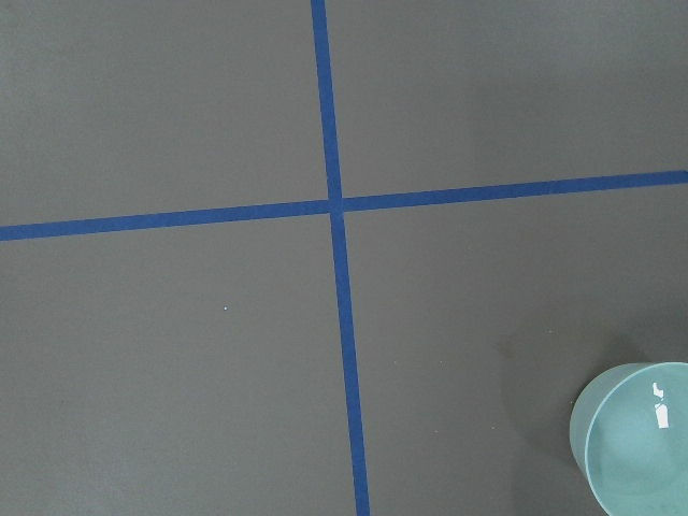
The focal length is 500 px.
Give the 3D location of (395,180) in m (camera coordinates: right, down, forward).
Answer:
(0.038, -0.059, 0.368)

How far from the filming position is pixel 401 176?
14.49 inches

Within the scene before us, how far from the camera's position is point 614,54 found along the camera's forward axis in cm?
37.2

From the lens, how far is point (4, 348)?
1.175 feet

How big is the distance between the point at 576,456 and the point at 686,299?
0.15 m

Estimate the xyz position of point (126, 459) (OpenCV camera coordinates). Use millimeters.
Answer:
(-159, 146, 365)

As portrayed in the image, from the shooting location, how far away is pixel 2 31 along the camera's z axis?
35.2 centimetres

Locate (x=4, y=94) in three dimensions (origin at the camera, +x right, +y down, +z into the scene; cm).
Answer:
(-24.2, -11.8, 35.3)

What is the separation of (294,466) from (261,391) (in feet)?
0.20

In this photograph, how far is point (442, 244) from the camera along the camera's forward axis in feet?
1.22

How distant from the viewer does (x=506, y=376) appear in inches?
14.77

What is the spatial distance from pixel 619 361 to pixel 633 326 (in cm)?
2.9

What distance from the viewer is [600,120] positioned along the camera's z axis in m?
0.37

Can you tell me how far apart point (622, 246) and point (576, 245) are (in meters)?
0.04

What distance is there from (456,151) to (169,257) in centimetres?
22.4

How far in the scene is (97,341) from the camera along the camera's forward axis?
0.36 meters

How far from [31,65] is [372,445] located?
1.213ft

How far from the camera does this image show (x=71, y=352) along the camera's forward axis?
0.36 m
